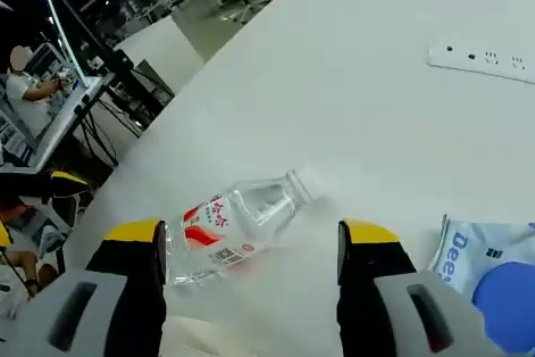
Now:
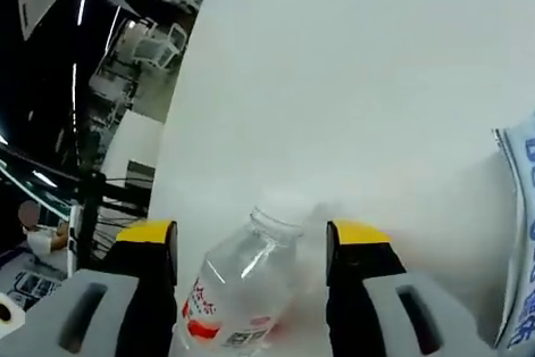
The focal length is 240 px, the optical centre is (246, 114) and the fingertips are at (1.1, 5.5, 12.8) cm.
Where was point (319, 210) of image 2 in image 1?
[323, 198]
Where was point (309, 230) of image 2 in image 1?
[310, 206]
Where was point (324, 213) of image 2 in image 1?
[325, 201]
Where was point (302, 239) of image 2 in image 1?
[302, 209]
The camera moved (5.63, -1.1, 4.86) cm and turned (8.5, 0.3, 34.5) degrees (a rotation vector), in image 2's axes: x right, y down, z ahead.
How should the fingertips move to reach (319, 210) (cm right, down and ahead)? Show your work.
Same point in image 1: (323, 198)
Lens distortion: too large to triangulate
Depth: about 13.6 cm
Right of the camera: about 4.5 cm
Down from the camera: about 6.0 cm
Offset = (right, down, depth) - fingertips = (4.5, 6.0, 13.6) - (1.1, 5.5, 12.8) = (3.4, 0.5, 0.8) cm
If I closed now, would that point be between the fingertips? maybe
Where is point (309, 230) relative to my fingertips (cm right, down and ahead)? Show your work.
Same point in image 1: (310, 206)
Lens distortion: significant, but it mostly cancels in the depth
Corrected for the turn = (310, 206) rotated by (-8.5, -0.3, -34.5) degrees = (366, 190)
Parallax in x = 366 - 309 = 57 px
Pixels from centre = 366 - 246 = 120 px
Depth = (focal length * move right - pixels from centre * move ahead) / parallax = (240 * 5.63 - 120 * 4.86) / 57 = (1351.2 - 583.2) / 57 = 768 / 57 = 13.5 cm
Right of the camera: about 3.9 cm
Down from the camera: about 7.3 cm
Offset = (right, down, depth) - fingertips = (3.9, 7.3, 13.5) - (1.1, 5.5, 12.8) = (2.8, 1.8, 0.7) cm
If I closed now, would that point be between the fingertips? maybe
